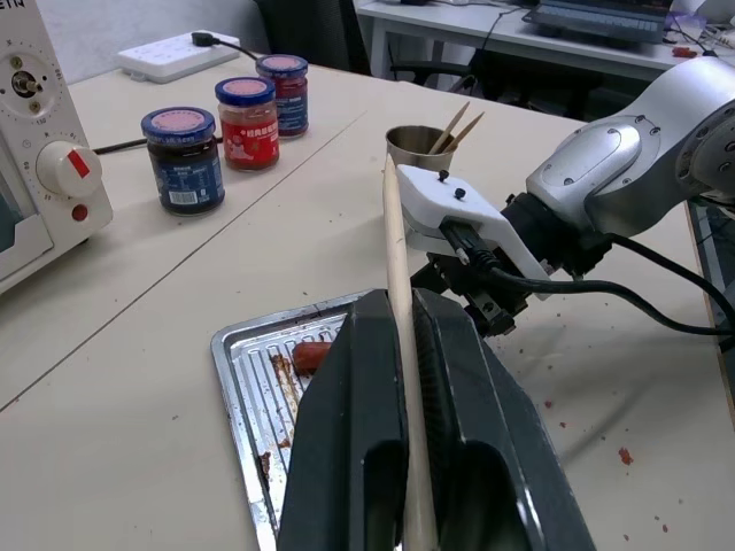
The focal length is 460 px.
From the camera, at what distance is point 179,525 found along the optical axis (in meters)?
0.21

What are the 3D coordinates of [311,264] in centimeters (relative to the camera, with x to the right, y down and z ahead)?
(-4.4, -1.1, 37.2)

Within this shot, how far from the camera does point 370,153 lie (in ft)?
1.79

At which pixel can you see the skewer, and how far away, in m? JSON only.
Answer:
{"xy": [391, 231], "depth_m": 0.118}

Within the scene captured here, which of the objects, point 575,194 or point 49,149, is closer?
point 575,194

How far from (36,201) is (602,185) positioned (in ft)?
1.16

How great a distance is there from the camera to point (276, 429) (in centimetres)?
25.1

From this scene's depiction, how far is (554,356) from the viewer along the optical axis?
1.039 ft

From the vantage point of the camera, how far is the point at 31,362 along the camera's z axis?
0.28m

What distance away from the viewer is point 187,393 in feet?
0.88

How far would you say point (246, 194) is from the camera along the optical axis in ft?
1.48

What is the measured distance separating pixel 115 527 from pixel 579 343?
30.6cm

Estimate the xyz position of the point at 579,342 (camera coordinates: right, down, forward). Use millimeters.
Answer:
(156, 48, 329)

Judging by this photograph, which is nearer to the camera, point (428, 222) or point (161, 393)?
point (428, 222)

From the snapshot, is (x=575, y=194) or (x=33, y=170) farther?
(x=33, y=170)

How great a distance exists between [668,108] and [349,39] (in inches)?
39.94

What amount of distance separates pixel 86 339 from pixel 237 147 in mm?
257

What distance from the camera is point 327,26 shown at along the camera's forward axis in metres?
1.02
